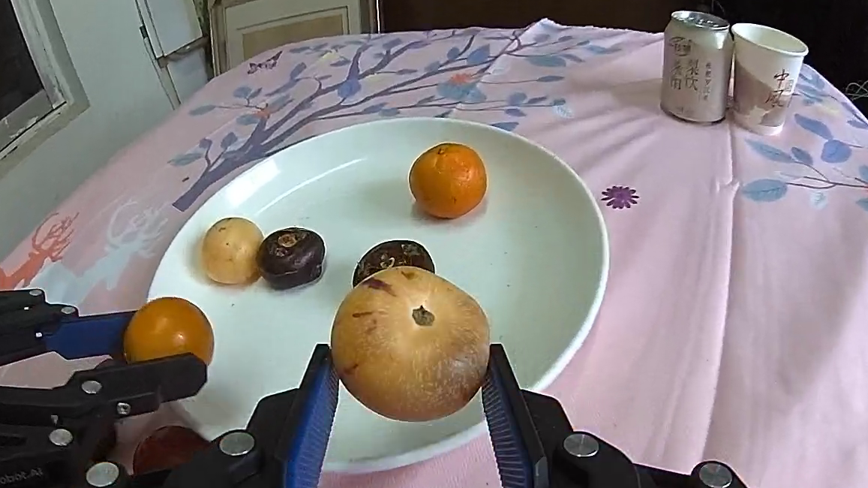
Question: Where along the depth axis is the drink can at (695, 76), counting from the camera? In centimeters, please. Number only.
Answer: 31.8

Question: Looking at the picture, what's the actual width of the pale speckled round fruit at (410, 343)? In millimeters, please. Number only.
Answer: 40

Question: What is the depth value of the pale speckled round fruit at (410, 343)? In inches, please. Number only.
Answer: 4.2

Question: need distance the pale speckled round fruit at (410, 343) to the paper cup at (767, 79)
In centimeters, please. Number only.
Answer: 37.3

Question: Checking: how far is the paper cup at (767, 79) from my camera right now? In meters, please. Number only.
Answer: 0.278

